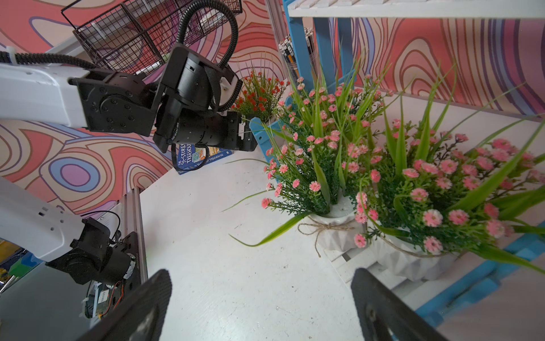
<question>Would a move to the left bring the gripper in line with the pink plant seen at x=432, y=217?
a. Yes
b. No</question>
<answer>b. No</answer>
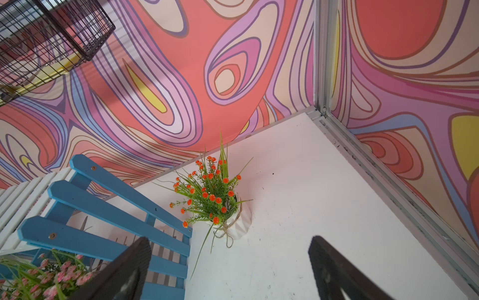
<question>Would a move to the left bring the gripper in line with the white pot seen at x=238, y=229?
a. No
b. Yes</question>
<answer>a. No</answer>
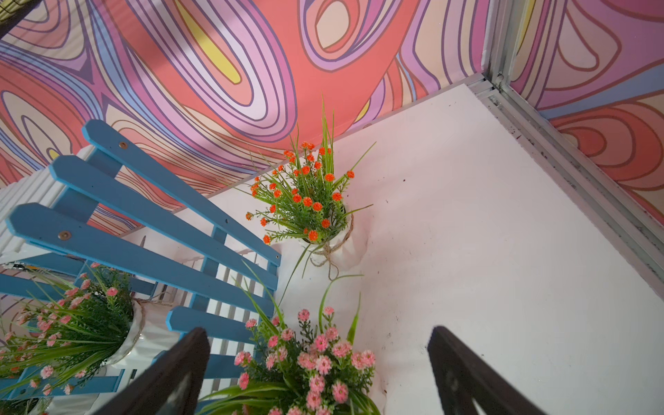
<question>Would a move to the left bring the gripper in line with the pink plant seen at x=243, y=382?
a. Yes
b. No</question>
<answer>a. Yes</answer>
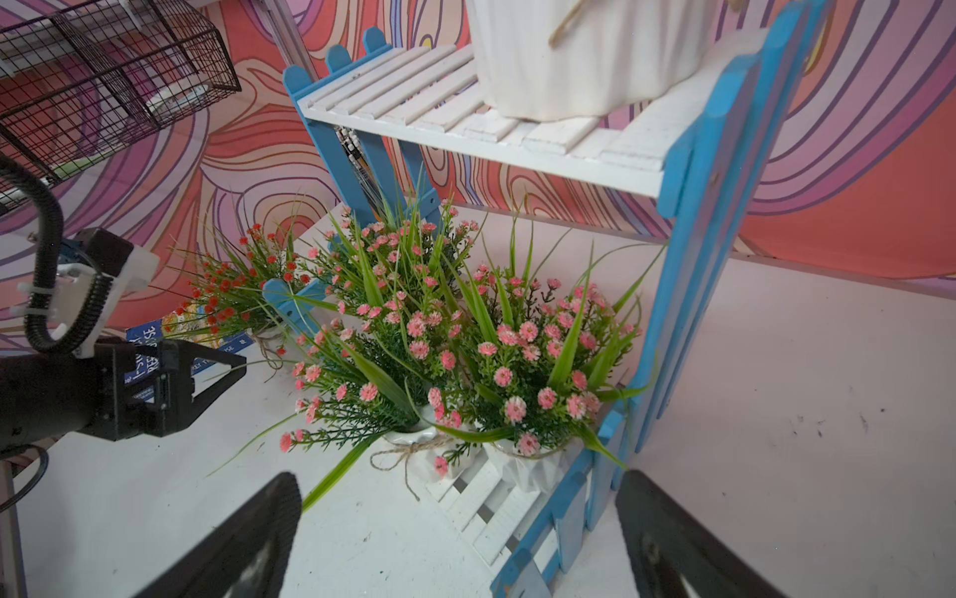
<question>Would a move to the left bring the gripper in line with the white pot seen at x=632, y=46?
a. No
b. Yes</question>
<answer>a. No</answer>
